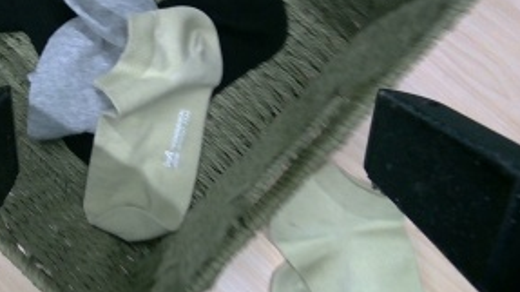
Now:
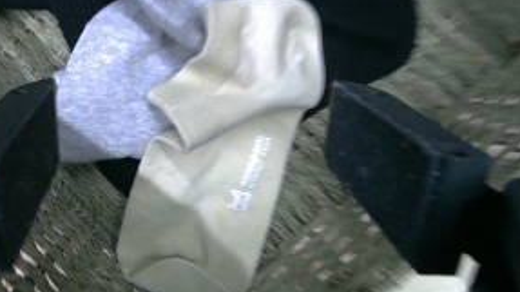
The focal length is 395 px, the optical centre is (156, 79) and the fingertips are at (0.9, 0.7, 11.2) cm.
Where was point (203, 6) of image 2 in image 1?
[127, 18]
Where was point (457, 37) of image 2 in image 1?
[316, 27]
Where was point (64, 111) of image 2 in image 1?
[36, 99]
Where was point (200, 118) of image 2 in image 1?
[130, 96]
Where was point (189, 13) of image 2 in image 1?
[120, 24]
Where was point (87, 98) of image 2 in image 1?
[52, 89]
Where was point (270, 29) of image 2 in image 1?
[175, 30]
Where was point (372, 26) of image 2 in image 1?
[252, 23]
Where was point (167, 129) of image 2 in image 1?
[110, 107]
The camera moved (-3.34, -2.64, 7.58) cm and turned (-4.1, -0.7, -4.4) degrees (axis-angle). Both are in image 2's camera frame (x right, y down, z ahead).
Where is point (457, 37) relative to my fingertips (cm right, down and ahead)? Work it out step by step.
Match in image 1: (316, 27)
Lens distortion: small
Corrected for the turn = (316, 27) rotated by (4.1, 0.7, 4.4) degrees = (328, 11)
Parallax in x = 328 − 457 = -129 px
Pixels from centre = 328 − 156 = 172 px
Depth = (focal length × move right − pixels from centre × move ahead) / parallax = (395 × (-3.34) − 172 × 7.58) / (-129) = (-1319.3 − 1303.76) / (-129) = -2623.06 / (-129) = 20.3 cm
Right of the camera = (x − centre x) × depth / focal length = (457 − 156) × 20.3 / 395 = 15.5 cm
Down from the camera = (y − centre y) × depth / focal length = (37 − 79) × 20.3 / 395 = -2.2 cm
Offset = (right, down, depth) − fingertips = (15.5, -2.2, 20.3) − (0.9, 0.7, 11.2) = (14.6, -2.9, 9.1) cm
Between the fingers? no
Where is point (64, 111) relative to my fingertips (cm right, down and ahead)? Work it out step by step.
Match in image 1: (36, 99)
Lens distortion: small
Corrected for the turn = (36, 99) rotated by (4.1, 0.7, 4.4) degrees = (41, 62)
Parallax in y = 62 − 111 = -49 px
Pixels from centre = 62 − 79 = -17 px
Depth = (focal length × move down − pixels from centre × move ahead) / parallax = (395 × (-2.64) − (-17) × 7.58) / (-49) = (-1042.8 − (-128.86)) / (-49) = -913.94 / (-49) = 18.7 cm
Right of the camera = (x − centre x) × depth / focal length = (64 − 156) × 18.7 / 395 = -4.4 cm
Down from the camera = (y − centre y) × depth / focal length = (111 − 79) × 18.7 / 395 = 1.5 cm
Offset = (right, down, depth) − fingertips = (-4.4, 1.5, 18.7) − (0.9, 0.7, 11.2) = (-5.3, 0.8, 7.5) cm
Between the fingers? no
